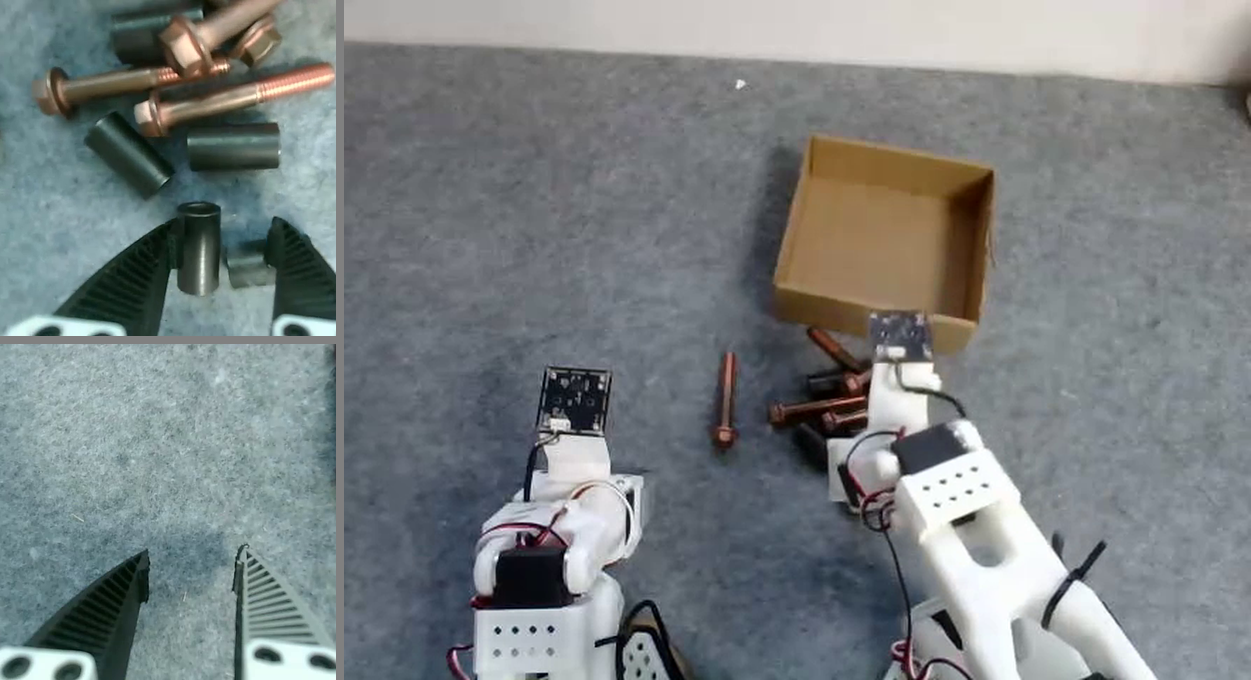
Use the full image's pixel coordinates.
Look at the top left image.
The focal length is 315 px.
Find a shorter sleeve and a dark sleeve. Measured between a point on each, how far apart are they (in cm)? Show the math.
Shorter sleeve: pixel (248, 269), depth ≈ 12.9 cm
Dark sleeve: pixel (199, 246), depth ≈ 11.4 cm
Offset in the image plane ≈ 2.4 cm
Depth offset = 12.9 - 11.4 = 1.5 cm
Distance = √(offset in the image plane² + depth offset²) = √(2.4² + 1.5²) = 2.8 cm
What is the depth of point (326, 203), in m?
0.128
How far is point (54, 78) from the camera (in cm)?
11.8
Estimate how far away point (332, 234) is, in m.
0.130
